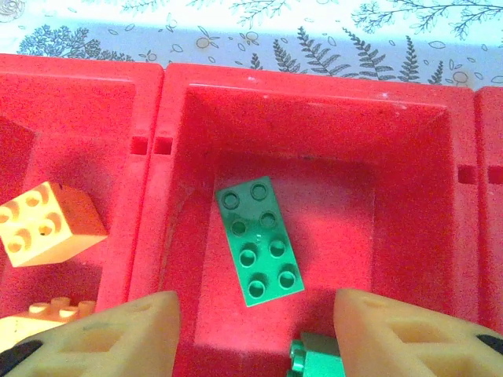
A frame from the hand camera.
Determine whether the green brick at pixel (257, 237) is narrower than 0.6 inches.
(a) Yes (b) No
(b)
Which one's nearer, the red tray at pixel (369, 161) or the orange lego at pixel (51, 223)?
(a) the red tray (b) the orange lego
(b)
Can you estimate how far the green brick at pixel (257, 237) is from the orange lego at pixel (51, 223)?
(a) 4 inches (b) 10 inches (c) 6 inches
(a)
